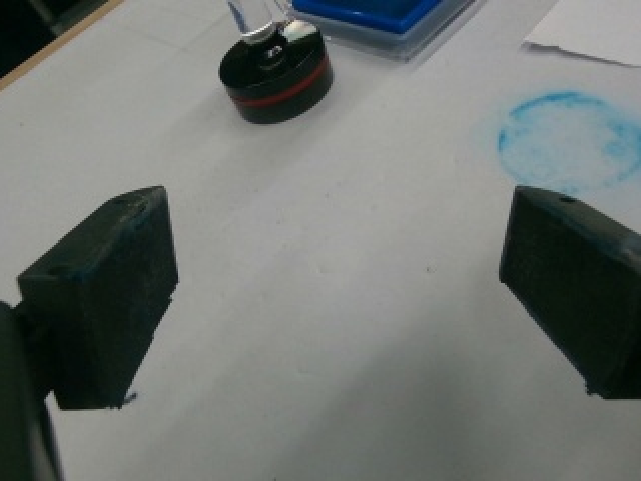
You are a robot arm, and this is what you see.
Can you tell how far the spot at column 561, row 281 is from the camera? No need to be exact. Answer: 0.09 metres
Relative to the camera, is the spot at column 151, row 365 farther off than the spot at column 283, row 399? Answer: Yes
I'd like the distance from the camera to the spot at column 221, row 359. No need to be exact. Answer: 0.15 metres
What's the range from the camera to the spot at column 451, row 339? No need to be exact. Answer: 0.13 metres
What's the camera depth reading for the spot at column 483, row 67? No need to be exact. Answer: 0.19 metres
For this image, determine the depth of the spot at column 181, row 287. No need to be exact. Answer: 0.17 metres
Measure the spot at column 451, row 339 to the spot at column 181, row 287, straight line. No need to be exact. Answer: 0.10 metres
